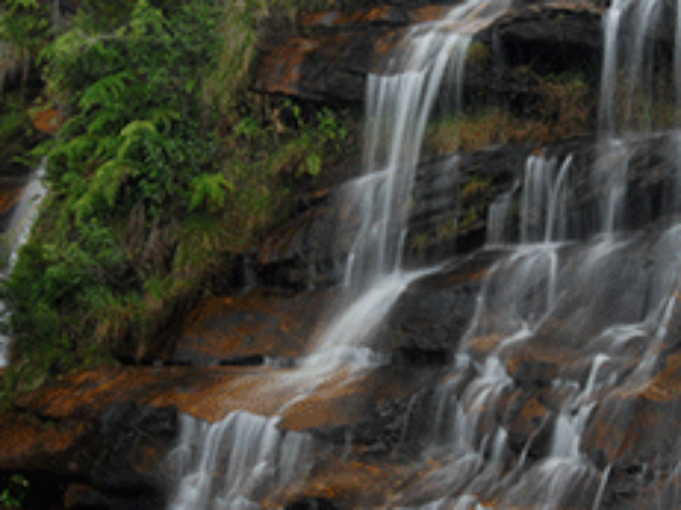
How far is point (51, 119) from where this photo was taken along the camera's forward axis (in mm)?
16584

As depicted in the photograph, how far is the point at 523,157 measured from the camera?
11.5m

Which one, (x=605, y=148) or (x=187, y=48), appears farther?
(x=187, y=48)

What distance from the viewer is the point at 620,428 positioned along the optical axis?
7.83 m

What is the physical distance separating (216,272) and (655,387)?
19.1ft

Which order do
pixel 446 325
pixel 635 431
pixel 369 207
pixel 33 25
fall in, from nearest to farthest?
1. pixel 635 431
2. pixel 446 325
3. pixel 369 207
4. pixel 33 25

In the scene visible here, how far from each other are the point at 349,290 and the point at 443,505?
151 inches

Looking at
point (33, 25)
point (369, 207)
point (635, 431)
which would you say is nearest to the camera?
point (635, 431)

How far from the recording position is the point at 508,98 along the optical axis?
12608 mm

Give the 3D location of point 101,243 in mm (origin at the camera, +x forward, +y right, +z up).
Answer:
(12208, -2723, 117)

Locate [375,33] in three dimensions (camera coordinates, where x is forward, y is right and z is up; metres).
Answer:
(14.26, 0.54, 3.04)

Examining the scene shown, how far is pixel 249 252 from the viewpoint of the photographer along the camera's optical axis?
40.1 ft

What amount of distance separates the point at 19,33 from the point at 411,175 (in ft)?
29.2

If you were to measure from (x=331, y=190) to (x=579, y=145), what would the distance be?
3.10 meters

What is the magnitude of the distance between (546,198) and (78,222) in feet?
18.3

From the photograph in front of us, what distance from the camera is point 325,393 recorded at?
9.56 m

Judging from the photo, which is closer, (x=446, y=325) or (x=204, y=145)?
(x=446, y=325)

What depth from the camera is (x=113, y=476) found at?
9.70 metres

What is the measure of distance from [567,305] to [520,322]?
1.58ft

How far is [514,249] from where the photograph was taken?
1084 centimetres

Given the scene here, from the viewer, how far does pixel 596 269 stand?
9667 mm

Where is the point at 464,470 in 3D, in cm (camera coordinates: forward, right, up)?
(834, 105, -181)

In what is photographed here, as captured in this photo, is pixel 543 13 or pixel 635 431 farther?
pixel 543 13
